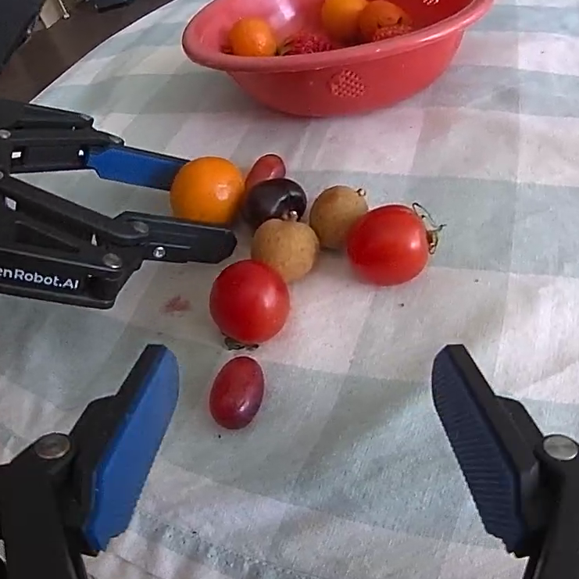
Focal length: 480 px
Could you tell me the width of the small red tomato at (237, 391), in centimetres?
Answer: 1.8 cm
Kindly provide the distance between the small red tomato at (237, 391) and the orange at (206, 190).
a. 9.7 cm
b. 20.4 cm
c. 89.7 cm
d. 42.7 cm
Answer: a. 9.7 cm
